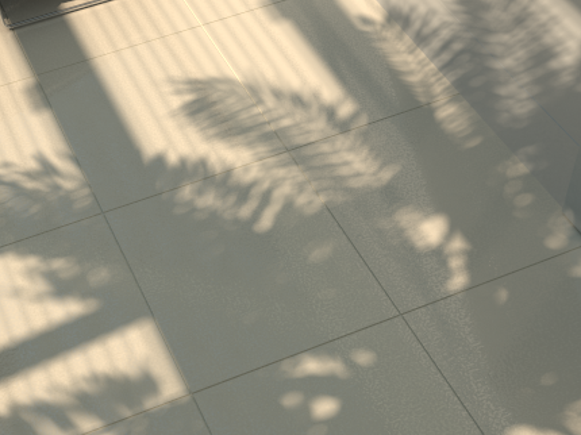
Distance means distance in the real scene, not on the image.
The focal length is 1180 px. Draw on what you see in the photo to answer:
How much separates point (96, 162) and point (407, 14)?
1689 mm

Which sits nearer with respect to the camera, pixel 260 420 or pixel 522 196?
pixel 260 420

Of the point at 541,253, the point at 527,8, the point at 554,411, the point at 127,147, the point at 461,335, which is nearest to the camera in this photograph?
the point at 554,411

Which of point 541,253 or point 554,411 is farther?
point 541,253

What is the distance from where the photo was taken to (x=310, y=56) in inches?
226

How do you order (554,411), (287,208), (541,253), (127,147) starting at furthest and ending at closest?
(127,147), (287,208), (541,253), (554,411)

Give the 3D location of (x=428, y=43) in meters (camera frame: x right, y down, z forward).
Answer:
(0.65, -0.79, 5.71)

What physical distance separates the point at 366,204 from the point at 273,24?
145cm

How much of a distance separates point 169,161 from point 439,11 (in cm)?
158

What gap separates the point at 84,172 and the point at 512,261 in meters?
1.91

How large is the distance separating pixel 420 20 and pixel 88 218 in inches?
75.3

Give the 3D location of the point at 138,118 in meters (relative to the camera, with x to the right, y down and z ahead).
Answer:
(-0.66, -0.42, 5.53)

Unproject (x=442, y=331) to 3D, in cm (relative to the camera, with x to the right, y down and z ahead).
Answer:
(55, 41, 426)

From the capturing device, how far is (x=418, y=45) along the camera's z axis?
571 cm

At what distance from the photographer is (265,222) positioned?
486 centimetres

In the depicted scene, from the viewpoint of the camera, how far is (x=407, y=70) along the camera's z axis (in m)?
5.56

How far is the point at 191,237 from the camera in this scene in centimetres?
485

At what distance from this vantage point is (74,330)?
14.8ft

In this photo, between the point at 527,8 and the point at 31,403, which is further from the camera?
the point at 527,8

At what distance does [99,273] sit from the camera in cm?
475

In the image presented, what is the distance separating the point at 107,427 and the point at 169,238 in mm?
993

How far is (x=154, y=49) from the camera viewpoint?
234 inches

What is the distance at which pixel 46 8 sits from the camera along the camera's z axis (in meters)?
6.35
